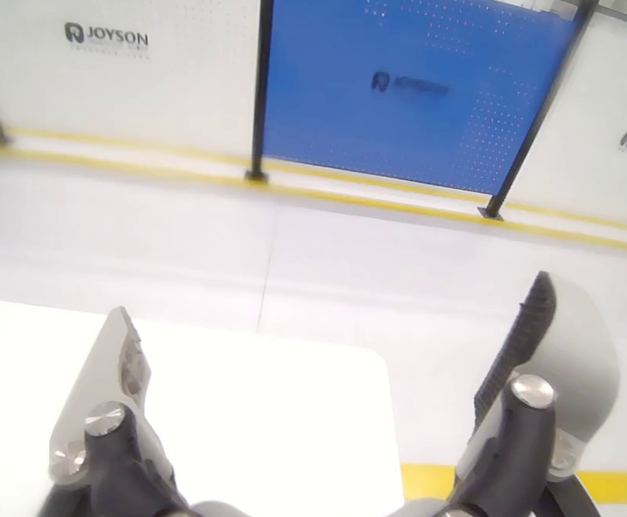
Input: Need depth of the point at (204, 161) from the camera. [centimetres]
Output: 214.5
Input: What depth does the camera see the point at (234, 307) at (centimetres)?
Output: 136.3
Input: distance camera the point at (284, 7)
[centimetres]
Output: 170.9
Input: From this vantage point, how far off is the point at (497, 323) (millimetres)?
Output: 1454
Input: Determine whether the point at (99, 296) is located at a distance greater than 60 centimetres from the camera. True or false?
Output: True
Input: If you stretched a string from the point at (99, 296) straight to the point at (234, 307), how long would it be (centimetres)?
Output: 47.3
